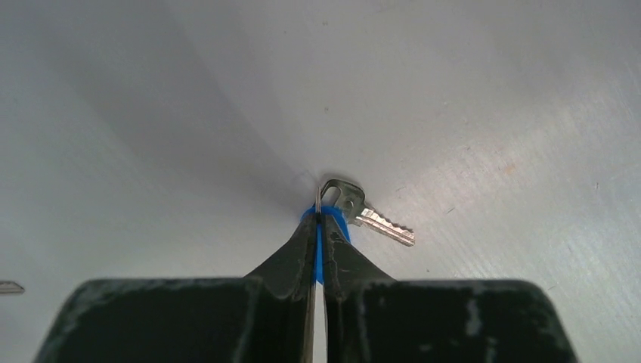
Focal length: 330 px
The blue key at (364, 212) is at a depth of 15.3 centimetres.
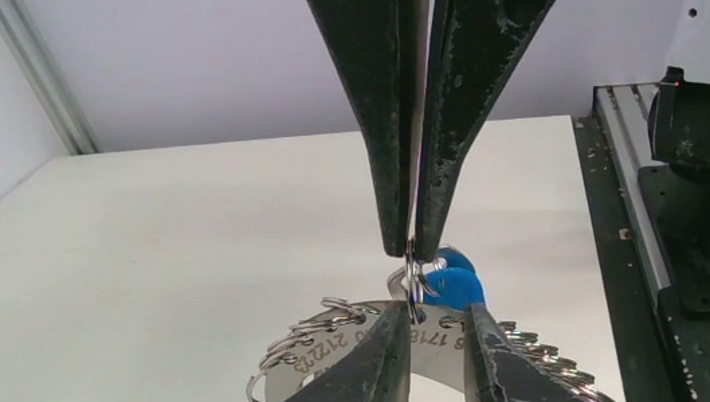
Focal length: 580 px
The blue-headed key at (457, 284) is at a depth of 15.6 centimetres.
